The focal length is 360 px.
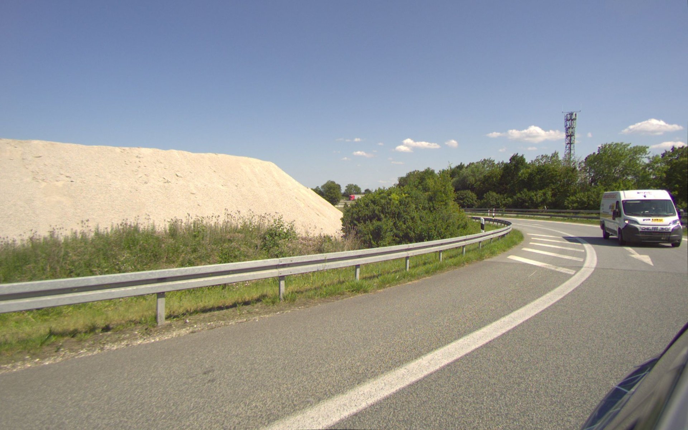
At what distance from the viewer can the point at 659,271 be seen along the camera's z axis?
29.0ft

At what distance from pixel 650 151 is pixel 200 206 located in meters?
64.2

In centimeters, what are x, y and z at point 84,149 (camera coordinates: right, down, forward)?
(-2143, -493, 2993)

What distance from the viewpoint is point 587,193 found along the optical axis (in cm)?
6032

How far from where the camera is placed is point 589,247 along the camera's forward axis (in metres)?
15.0

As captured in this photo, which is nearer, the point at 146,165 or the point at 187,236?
the point at 187,236

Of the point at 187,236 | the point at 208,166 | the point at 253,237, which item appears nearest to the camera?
the point at 187,236

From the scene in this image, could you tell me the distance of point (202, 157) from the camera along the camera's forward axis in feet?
119

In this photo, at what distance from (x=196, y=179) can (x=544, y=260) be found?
2955cm

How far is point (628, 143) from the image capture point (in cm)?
5716

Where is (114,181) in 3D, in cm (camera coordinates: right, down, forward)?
(-1788, -225, 2826)

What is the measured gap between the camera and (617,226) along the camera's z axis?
17.0 meters

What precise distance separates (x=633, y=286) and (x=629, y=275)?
1.66 metres

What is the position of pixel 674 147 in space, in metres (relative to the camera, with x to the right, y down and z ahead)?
(43.55, -7.91, 46.17)

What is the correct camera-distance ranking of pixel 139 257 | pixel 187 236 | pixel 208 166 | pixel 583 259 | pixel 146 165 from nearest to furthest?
pixel 583 259, pixel 139 257, pixel 187 236, pixel 146 165, pixel 208 166

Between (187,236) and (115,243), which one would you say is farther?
(187,236)

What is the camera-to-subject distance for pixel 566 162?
245ft

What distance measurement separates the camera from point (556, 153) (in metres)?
74.5

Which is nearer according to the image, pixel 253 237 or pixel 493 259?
pixel 493 259

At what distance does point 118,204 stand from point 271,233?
16.1m

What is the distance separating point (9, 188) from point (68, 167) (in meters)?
4.23

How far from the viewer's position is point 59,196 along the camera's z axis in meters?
24.8

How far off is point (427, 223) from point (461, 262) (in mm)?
6826
